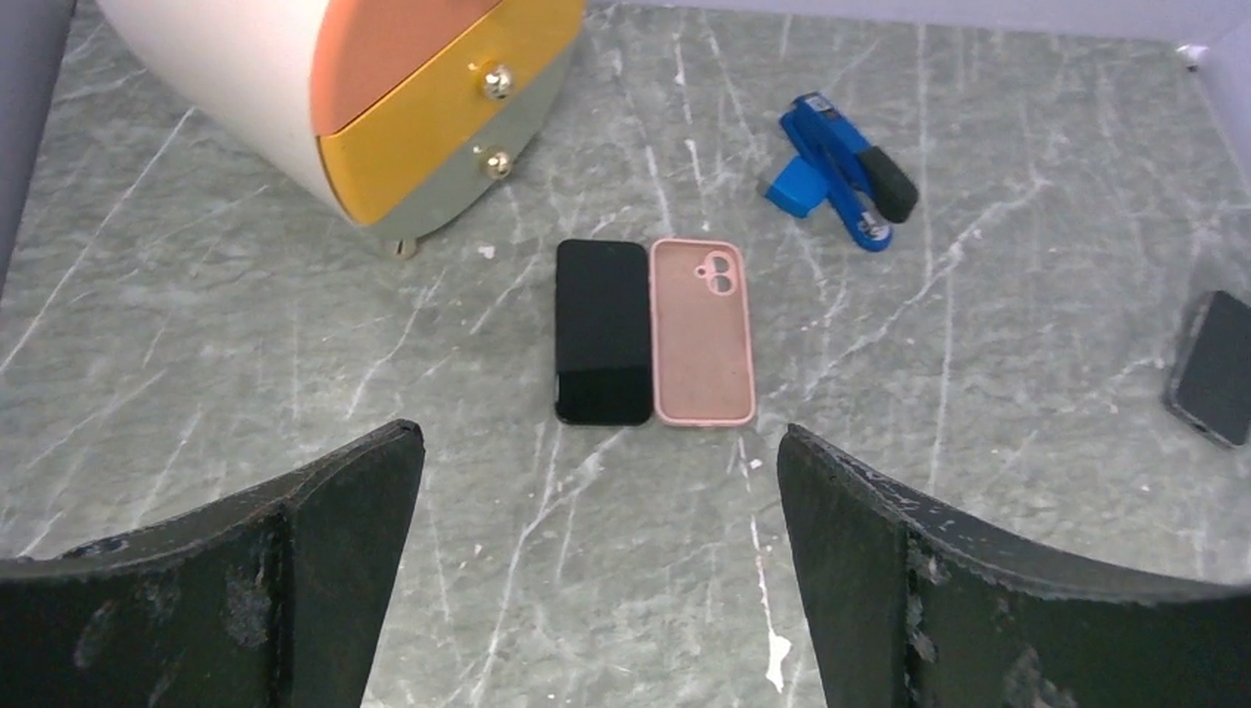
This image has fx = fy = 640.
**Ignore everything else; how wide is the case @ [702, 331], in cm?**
7.8 cm

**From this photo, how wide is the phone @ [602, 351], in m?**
0.072 m

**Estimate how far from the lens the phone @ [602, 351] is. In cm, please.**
47.4 cm

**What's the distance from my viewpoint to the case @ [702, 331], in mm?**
496 mm

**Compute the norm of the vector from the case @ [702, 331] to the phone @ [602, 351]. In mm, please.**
82 mm

